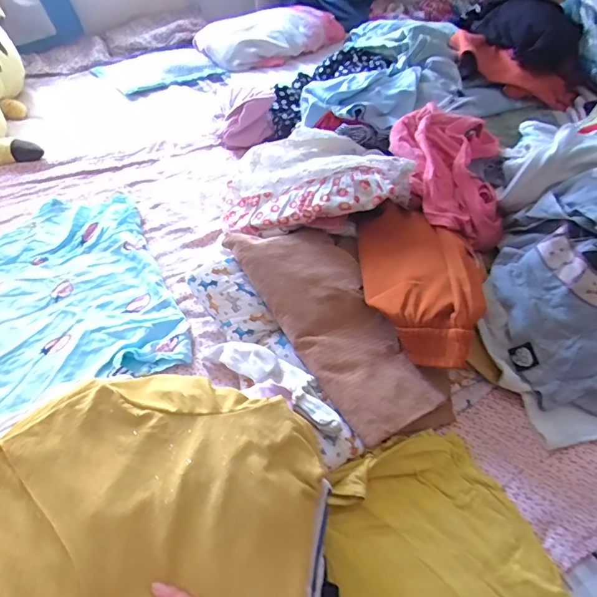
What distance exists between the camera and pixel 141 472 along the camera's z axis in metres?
0.39

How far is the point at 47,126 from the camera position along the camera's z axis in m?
1.11

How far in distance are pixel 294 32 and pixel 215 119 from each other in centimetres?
57.9

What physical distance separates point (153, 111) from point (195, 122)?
0.523ft

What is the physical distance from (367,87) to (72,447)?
2.533ft

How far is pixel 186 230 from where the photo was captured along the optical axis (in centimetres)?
83.1

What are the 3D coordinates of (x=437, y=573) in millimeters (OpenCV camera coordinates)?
(135, 268, 442)

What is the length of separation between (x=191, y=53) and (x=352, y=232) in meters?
1.06

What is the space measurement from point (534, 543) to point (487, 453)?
3.93 inches

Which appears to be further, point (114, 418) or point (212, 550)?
point (114, 418)

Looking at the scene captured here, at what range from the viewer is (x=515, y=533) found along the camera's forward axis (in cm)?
47.6

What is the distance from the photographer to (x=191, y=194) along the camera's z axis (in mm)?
898

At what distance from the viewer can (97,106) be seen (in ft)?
3.88

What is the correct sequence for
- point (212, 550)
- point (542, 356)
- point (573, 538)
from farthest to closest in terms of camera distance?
point (542, 356)
point (573, 538)
point (212, 550)

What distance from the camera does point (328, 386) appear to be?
1.739 feet

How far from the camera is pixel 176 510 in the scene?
14.47 inches

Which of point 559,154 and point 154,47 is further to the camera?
point 154,47

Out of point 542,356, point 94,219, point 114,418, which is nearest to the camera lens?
point 114,418

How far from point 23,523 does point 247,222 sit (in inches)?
18.60

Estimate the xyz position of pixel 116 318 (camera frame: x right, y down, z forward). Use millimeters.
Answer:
(-259, 29, 646)

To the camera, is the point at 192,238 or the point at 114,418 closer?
the point at 114,418

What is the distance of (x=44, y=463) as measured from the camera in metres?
0.38

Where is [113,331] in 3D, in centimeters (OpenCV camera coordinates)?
(-25.6, 4.6, 62.7)
